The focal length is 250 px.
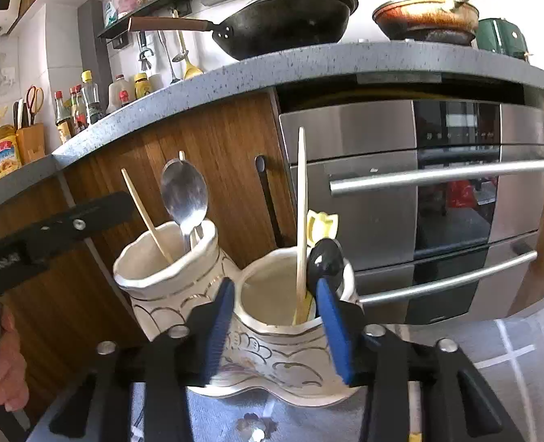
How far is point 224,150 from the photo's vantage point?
1.163 feet

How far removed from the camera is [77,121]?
594 mm

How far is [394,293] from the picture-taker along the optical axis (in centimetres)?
39.0

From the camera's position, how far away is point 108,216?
0.116 meters

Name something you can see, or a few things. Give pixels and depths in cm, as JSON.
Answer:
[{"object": "metal spoon", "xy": [184, 197], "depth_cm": 17.3}, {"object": "black spoon", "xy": [326, 262], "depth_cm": 15.9}, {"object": "small flower-ended utensil", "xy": [254, 436], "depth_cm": 15.1}, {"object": "oven", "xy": [439, 200], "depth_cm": 35.1}, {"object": "long chopstick", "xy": [301, 217], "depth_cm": 16.5}, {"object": "yellow-topped utensil", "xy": [319, 224], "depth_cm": 17.2}]

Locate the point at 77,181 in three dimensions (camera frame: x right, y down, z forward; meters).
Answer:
(-0.406, -0.083, 0.401)

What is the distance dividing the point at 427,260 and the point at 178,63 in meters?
0.992

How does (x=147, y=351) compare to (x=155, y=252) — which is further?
(x=155, y=252)

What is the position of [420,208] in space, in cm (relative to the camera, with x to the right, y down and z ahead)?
(24.6, -2.1, 36.2)

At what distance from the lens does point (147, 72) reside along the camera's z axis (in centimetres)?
76.7

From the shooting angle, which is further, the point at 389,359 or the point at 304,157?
the point at 304,157

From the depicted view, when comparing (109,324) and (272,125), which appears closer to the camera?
(272,125)

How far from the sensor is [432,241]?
0.387 meters

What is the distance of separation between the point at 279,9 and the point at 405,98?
12.00 inches

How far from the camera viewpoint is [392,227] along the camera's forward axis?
0.383 m

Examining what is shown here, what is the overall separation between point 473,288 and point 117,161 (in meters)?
0.784

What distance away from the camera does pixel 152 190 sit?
39.5 cm

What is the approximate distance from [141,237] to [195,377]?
153 millimetres
